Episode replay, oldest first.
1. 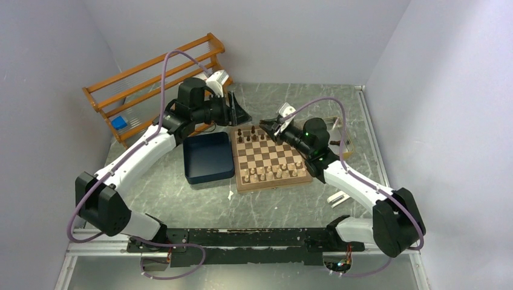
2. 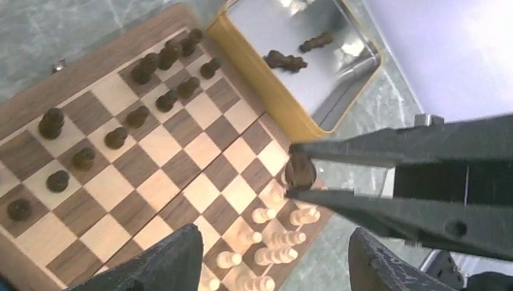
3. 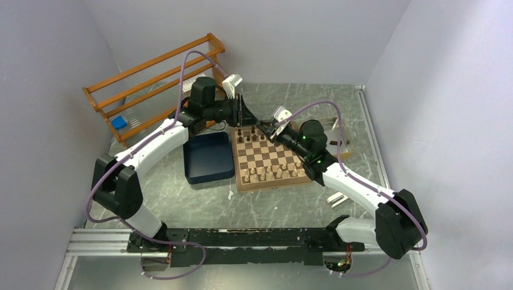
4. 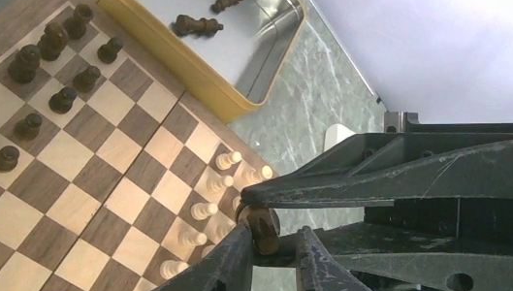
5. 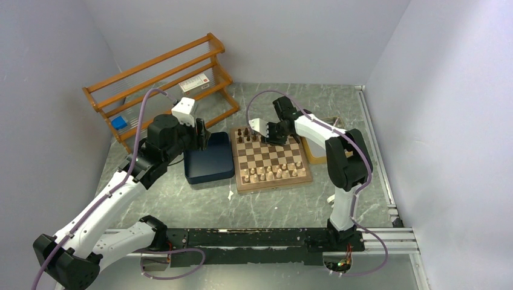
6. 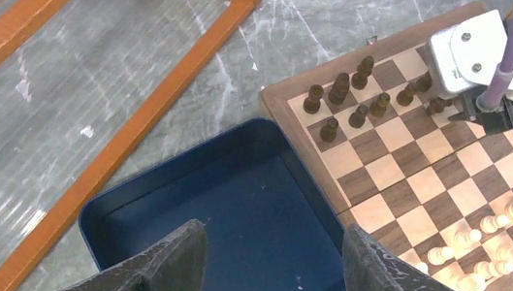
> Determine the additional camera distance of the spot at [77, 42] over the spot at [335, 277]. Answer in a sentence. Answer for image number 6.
It's 8.5 centimeters farther away.
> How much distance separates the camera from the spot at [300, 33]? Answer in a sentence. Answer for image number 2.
I'd say 57.4 centimeters.
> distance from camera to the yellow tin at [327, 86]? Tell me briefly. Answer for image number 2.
57.8 centimeters, roughly.
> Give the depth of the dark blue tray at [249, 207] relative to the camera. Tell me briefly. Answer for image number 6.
About 39.8 centimeters from the camera.
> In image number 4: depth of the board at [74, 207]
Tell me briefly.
32.9 centimeters from the camera.
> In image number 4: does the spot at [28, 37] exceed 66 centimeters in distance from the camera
no
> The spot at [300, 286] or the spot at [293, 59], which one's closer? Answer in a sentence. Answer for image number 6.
The spot at [300, 286] is the nearer one.
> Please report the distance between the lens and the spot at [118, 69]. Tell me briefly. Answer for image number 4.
Approximately 38.4 centimeters.
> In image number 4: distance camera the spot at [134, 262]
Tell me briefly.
Approximately 34.4 centimeters.
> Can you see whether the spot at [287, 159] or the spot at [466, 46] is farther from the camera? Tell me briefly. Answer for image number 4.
The spot at [466, 46], I'd say.
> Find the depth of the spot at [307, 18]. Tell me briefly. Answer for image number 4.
Close to 62.9 centimeters.
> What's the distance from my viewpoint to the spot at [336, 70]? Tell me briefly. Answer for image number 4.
Somewhere near 64.1 centimeters.
